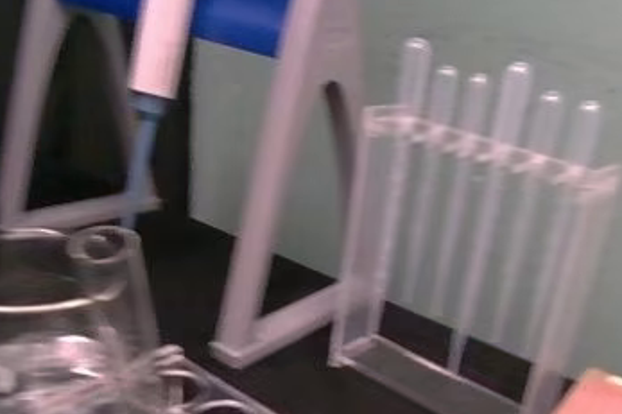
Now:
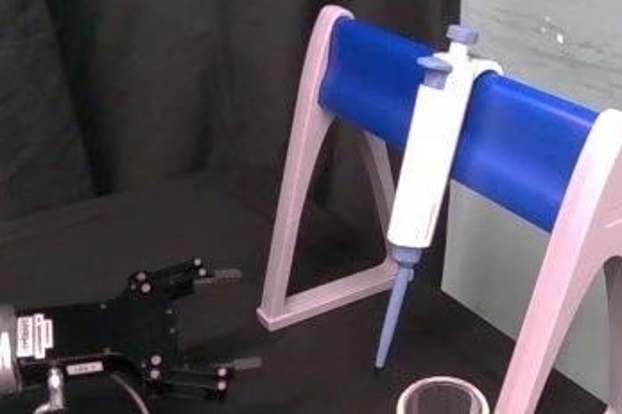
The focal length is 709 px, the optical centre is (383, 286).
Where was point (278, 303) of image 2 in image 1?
[15, 213]
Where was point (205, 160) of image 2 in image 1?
out of view
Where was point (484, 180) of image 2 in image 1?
[221, 28]
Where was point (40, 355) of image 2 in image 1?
out of view
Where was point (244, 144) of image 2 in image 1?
out of view
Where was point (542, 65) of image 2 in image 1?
hidden
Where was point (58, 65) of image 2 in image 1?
out of view
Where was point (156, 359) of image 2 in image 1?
out of view
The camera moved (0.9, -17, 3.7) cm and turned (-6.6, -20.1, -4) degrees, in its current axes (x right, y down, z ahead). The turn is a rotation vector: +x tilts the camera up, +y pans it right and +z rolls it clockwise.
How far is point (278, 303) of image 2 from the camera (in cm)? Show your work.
In image 1: (15, 213)
Lens distortion: small
Corrected for the turn = (15, 213) rotated by (6.6, 20.1, 4) degrees = (296, 125)
Shift in y = 125 - 303 = -178 px
Pixels from centre = 125 - 286 = -161 px
Depth = (focal length * move down - pixels from centre * move ahead) / shift = (709 * (-17) - (-161) * 3.7) / (-178) = (-12053 - (-595.7)) / (-178) = -11457.3 / (-178) = 64.4 cm
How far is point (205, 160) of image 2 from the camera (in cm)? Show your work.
In image 1: out of view, so can't triangulate
Depth by eye: about 92.1 cm
